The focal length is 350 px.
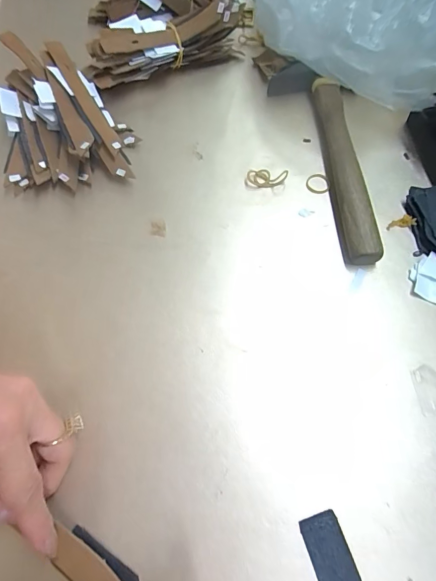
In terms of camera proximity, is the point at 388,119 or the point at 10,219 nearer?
the point at 10,219

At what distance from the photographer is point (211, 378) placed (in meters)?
0.243

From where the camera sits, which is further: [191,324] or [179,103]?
[179,103]

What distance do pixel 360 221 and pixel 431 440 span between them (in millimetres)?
157

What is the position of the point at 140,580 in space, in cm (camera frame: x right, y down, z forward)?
(-4.3, 16.3, 19.8)

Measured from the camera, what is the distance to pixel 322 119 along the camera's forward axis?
0.317 meters

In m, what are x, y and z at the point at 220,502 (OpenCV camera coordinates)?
(0.001, 0.129, 0.215)

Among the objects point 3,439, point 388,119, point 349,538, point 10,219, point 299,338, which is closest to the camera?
point 3,439

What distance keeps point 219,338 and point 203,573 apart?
137 millimetres

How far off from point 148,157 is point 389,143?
219mm

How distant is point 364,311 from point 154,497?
0.191 metres

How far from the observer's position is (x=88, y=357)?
250 millimetres

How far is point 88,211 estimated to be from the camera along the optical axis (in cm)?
29.4

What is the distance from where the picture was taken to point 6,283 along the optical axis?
0.269 metres

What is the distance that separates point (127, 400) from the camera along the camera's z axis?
237mm

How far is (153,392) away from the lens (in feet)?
0.785

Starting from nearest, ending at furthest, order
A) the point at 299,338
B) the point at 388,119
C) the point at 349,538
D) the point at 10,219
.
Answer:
the point at 349,538 → the point at 299,338 → the point at 10,219 → the point at 388,119

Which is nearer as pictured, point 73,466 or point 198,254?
point 73,466

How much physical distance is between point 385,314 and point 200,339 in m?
0.138

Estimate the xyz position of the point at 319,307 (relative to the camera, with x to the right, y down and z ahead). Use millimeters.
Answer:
(77, 13, 267)

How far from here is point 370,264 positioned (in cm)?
27.3

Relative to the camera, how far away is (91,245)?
285 millimetres

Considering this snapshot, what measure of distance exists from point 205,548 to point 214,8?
424 mm
